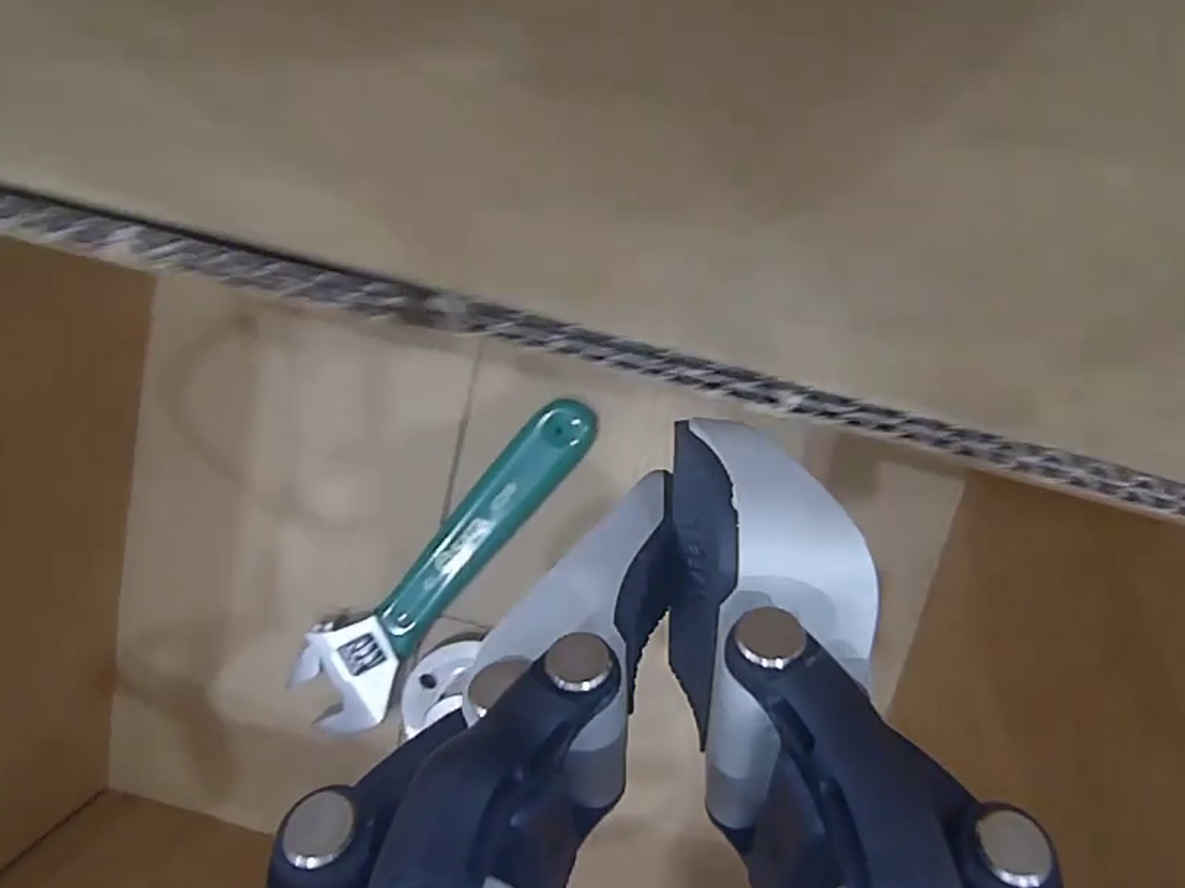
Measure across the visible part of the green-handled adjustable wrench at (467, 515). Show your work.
Actual size: about 13.3 cm
Endpoints: (335, 689), (554, 401)
Size in pixels = sqrt((554 - 335)^2 + (689 - 401)^2) = 362 px
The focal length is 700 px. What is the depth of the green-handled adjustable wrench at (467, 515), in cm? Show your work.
Distance = focal length * actual size / size in pixels = 700 * 13.3 / 362 = 25.7 cm
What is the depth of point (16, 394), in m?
0.206
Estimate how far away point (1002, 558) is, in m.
0.218
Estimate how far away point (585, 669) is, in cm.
8.7
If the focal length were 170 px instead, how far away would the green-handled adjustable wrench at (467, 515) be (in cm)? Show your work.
Distance = focal length * actual size / size in pixels = 170 * 13.3 / 362 = 6.2 cm
